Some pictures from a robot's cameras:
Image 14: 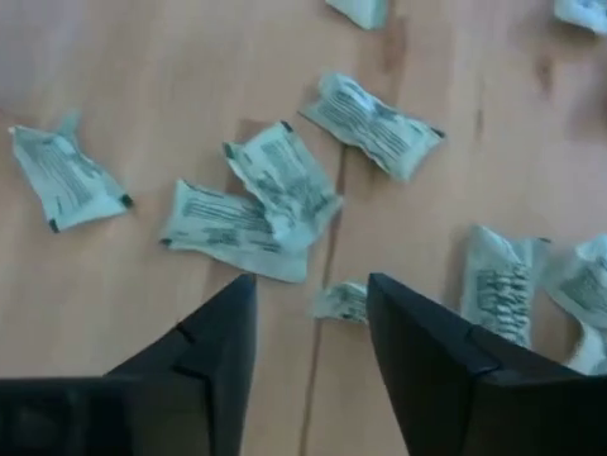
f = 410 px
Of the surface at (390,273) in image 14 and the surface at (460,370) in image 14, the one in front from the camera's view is the surface at (460,370) in image 14.
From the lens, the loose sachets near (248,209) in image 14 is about 15.8 cm away.
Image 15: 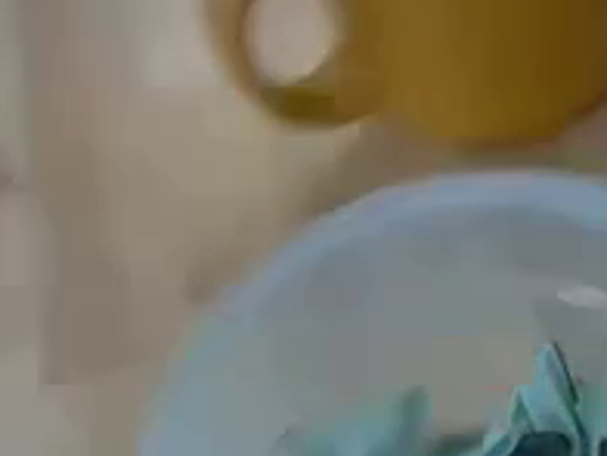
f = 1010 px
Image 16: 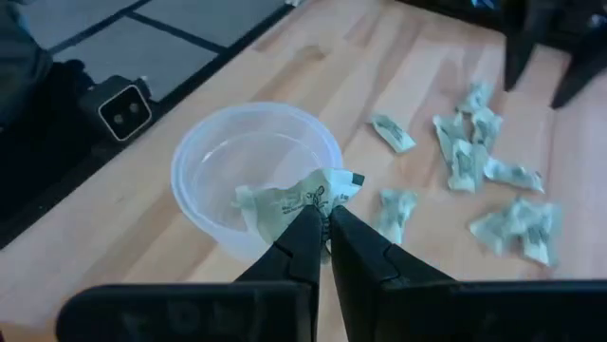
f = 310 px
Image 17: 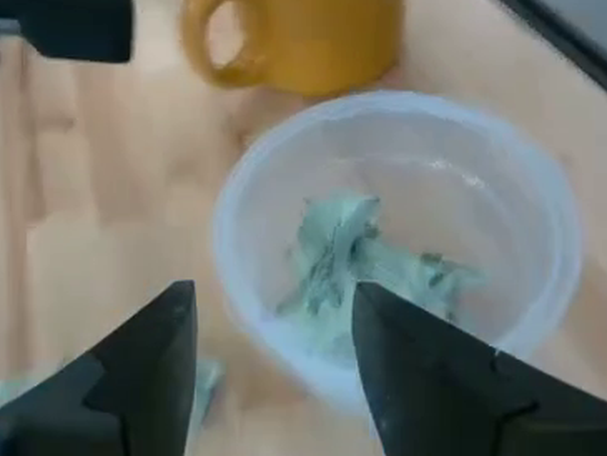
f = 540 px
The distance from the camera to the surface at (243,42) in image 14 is 18.5 cm.
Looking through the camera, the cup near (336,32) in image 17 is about 28.4 cm away.
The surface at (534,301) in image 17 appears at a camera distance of 15.1 cm.
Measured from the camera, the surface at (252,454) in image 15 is 18.2 cm away.
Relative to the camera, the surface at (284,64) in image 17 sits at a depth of 30.1 cm.
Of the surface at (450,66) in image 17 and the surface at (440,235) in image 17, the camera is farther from the surface at (450,66) in image 17.
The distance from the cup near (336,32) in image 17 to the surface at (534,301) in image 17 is 18.5 cm.
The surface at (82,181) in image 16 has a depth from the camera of 27.6 cm.
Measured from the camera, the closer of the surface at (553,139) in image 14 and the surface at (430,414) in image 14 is the surface at (430,414) in image 14.
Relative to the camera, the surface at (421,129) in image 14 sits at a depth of 16.3 cm.
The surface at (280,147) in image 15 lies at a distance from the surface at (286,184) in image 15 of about 1.7 cm.
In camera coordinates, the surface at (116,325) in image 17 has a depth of 24.9 cm.
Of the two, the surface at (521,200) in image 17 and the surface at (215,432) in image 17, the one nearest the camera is the surface at (521,200) in image 17.
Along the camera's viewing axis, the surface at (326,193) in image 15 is 31.8 cm out.
